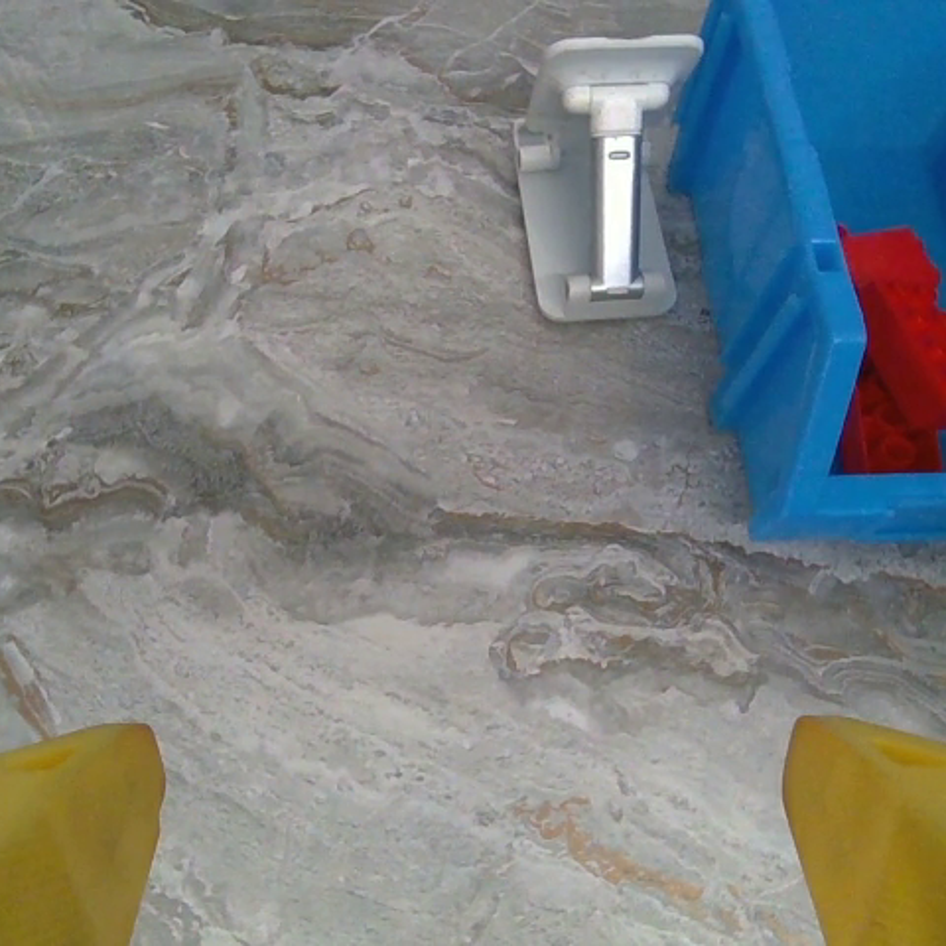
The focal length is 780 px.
Panning which way, left or right, would be a mistake if you want the bin at [854, 113] centred in the shot?
(a) left
(b) right
a

In a top-bottom mirrored copy of this photo, which side shows the bin at [854, 113], right or left?
(a) right
(b) left
a

